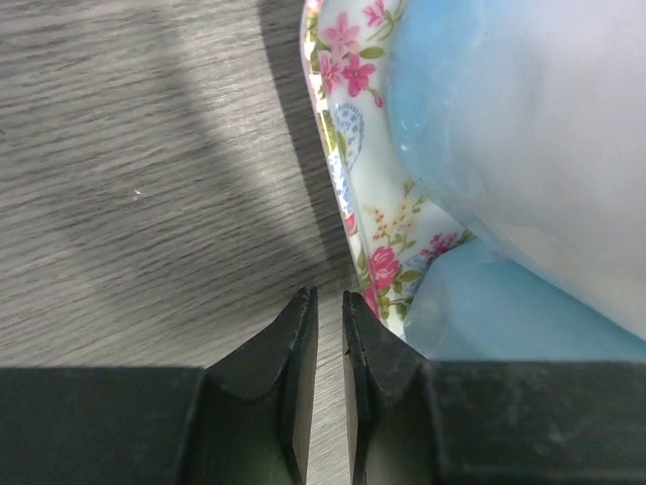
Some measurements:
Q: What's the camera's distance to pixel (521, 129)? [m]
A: Somewhere near 0.081 meters.
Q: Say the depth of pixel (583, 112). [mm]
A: Around 68 millimeters.
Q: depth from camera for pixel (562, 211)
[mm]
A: About 77 millimeters.
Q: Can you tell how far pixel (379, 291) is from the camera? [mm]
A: Around 159 millimeters.
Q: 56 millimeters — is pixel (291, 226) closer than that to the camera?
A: No
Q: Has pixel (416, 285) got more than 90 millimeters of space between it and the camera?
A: Yes
